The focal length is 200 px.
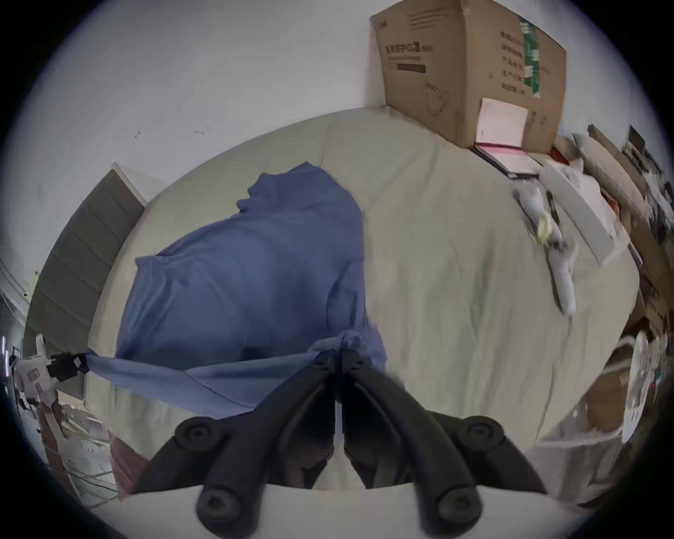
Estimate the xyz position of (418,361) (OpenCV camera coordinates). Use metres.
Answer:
(0.089, 0.100, 0.191)

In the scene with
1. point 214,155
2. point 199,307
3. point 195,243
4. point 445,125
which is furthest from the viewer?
point 214,155

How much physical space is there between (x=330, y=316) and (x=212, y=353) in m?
0.170

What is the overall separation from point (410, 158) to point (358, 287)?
0.353 metres

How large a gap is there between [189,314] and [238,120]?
36.06 inches

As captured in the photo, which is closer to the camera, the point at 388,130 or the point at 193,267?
the point at 193,267

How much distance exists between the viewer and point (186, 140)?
67.5cm

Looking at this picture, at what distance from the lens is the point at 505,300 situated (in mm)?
199

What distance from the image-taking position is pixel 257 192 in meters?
0.402

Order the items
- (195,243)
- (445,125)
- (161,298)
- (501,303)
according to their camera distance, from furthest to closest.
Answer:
(445,125) > (195,243) > (161,298) > (501,303)

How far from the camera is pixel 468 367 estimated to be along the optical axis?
0.565 feet

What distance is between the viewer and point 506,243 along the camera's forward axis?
241 millimetres

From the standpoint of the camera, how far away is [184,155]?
73.5 cm

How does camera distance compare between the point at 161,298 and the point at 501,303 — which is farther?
the point at 161,298

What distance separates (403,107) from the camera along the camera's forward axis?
615mm

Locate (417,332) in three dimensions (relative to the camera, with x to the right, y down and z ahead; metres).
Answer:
(0.092, 0.071, 0.208)

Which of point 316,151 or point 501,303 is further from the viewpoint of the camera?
point 316,151

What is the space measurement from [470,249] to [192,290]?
1.528 feet

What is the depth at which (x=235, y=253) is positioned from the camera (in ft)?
1.051

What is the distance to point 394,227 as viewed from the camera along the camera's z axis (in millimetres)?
296

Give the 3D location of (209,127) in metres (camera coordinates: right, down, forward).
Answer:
(-0.619, -0.691, 0.672)

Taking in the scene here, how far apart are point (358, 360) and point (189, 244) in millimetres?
453

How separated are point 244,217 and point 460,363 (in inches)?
16.83
